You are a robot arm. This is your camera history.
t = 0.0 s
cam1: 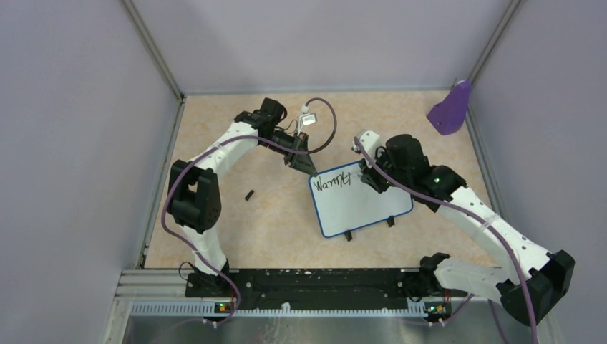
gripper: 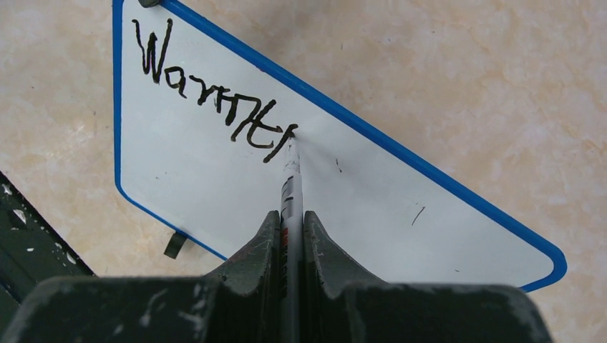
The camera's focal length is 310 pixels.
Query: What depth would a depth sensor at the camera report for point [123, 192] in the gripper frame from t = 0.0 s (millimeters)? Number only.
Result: 296
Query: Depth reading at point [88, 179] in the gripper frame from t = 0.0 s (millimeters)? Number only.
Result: 318
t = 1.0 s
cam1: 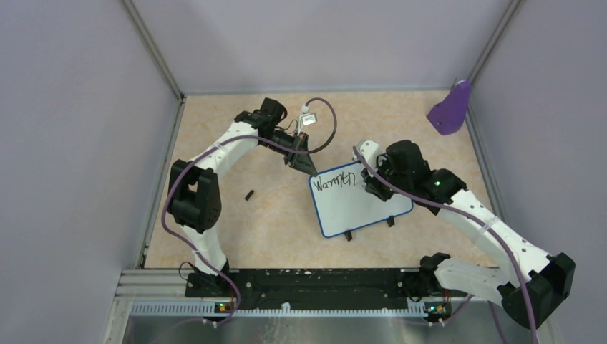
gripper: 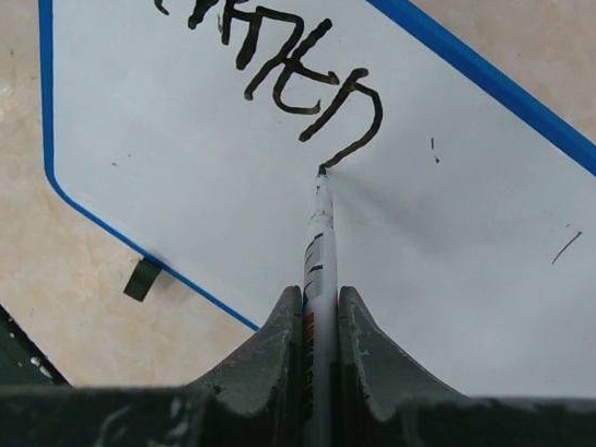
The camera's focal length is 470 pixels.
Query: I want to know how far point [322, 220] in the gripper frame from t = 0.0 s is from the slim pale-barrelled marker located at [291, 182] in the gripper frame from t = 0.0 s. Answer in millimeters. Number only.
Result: 87
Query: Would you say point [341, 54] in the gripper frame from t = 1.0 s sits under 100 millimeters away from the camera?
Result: nope
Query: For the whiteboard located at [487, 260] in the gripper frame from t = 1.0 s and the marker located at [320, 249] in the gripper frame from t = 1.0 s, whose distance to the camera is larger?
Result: whiteboard
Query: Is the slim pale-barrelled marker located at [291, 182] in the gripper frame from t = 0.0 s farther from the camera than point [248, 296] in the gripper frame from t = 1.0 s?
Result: nope
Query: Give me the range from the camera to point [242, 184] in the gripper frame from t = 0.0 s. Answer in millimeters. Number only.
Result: 232
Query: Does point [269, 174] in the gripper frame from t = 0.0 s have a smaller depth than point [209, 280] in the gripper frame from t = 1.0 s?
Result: yep
